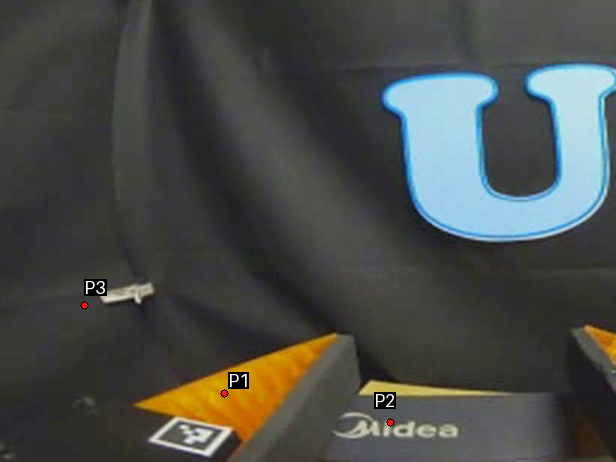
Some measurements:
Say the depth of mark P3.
86.4 cm

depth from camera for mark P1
11.0 cm

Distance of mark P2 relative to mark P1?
6.5 cm

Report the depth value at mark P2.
14.8 cm

